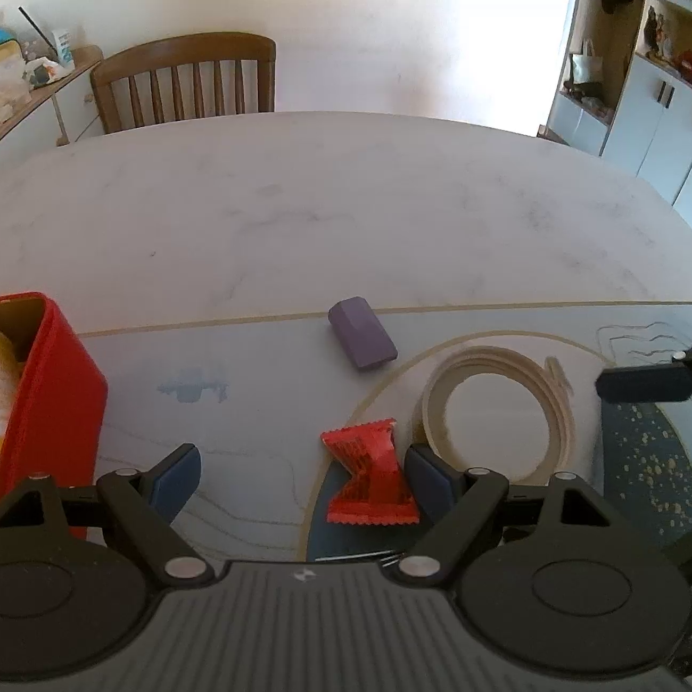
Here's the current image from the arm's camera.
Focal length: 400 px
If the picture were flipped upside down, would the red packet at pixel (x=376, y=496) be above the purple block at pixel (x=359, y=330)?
Yes

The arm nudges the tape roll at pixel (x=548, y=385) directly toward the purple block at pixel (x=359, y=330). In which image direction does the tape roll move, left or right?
Left

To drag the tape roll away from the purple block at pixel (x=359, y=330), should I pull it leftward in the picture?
No

